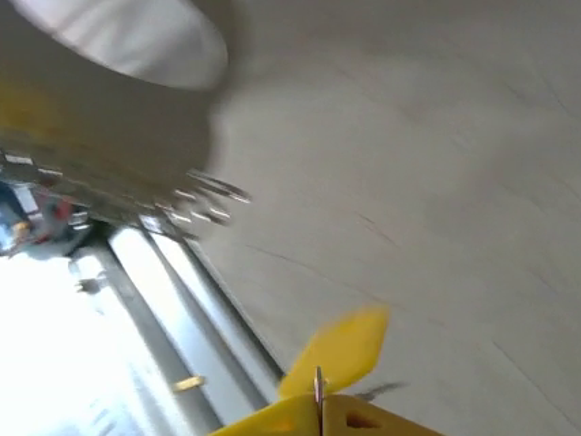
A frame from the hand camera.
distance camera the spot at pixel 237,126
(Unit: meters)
It's roughly 0.375 m from the lens.

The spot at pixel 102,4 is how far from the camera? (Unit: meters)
Approximately 0.498 m.

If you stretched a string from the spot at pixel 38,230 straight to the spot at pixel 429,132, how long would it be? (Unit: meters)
About 0.305 m.

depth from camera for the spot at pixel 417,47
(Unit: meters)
Maybe 0.329 m.

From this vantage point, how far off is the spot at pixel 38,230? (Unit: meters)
Somewhere near 0.423 m.

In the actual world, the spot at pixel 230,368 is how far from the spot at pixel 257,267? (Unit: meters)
The distance is about 0.062 m.

